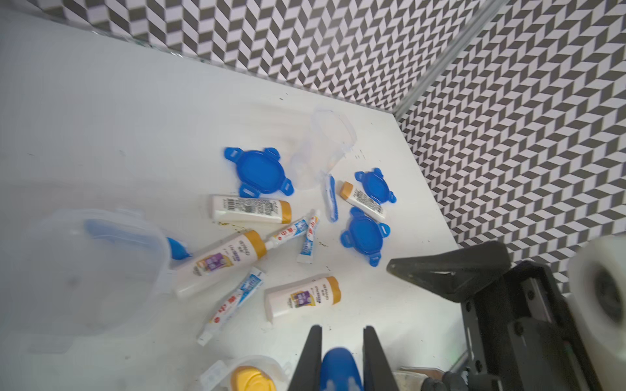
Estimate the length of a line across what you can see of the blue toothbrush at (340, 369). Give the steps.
Physical size ≈ 1.2 cm
Edges: (320, 369), (357, 369)
Size in the image = 357 − 320 = 37 px
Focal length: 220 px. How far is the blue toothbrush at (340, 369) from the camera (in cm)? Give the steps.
Depth = focal length × physical size / size in the image = 220 × 1.2 / 37 = 7.1 cm
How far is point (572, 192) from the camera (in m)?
0.52
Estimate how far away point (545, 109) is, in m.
0.54
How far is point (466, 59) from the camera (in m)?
0.68
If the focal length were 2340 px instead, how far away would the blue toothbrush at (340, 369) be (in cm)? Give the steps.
Depth = focal length × physical size / size in the image = 2340 × 1.2 / 37 = 75.9 cm
